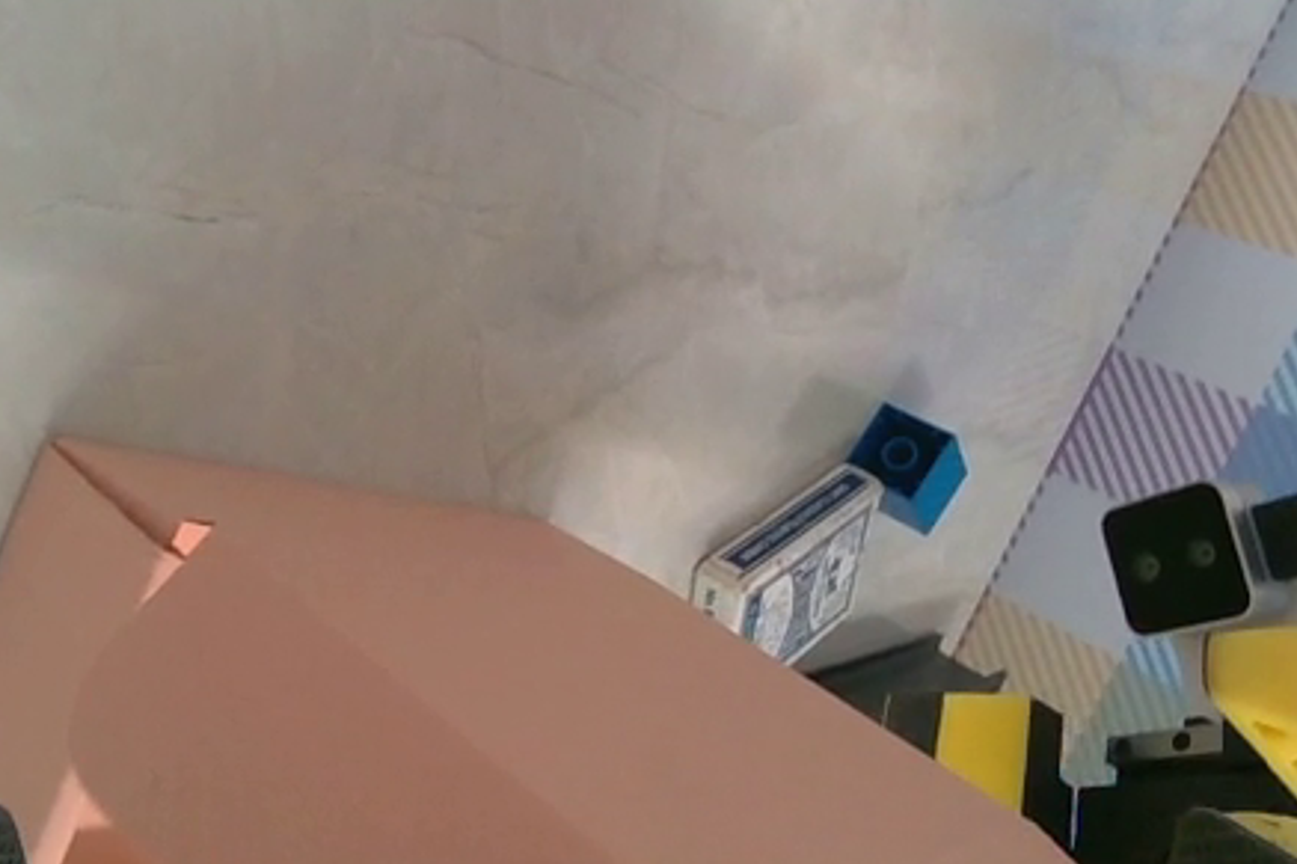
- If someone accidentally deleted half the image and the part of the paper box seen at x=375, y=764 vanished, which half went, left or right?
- left
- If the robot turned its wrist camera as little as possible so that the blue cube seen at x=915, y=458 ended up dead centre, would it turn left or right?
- right
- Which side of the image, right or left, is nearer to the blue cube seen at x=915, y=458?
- right
